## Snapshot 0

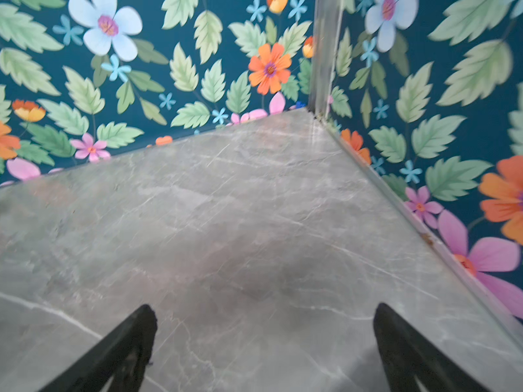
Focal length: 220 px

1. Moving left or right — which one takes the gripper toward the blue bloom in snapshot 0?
left
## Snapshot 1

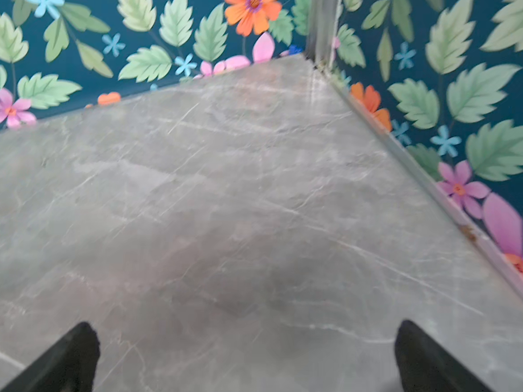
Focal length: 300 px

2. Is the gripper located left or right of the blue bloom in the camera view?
right
